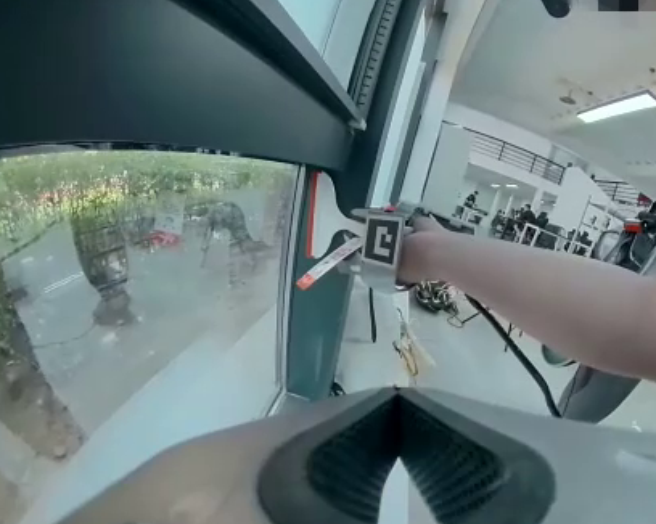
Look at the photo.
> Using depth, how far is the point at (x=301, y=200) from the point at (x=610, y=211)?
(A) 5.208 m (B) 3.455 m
(A) 5.208 m
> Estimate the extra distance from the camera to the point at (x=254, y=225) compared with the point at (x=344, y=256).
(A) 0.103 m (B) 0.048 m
(A) 0.103 m
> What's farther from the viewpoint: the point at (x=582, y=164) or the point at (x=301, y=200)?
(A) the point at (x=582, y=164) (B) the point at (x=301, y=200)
(A) the point at (x=582, y=164)
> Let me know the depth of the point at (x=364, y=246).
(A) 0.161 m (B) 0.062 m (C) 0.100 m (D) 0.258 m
(D) 0.258 m
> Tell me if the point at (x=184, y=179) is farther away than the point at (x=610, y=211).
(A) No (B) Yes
(A) No
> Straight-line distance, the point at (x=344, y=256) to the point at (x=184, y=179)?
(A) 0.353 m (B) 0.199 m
(B) 0.199 m
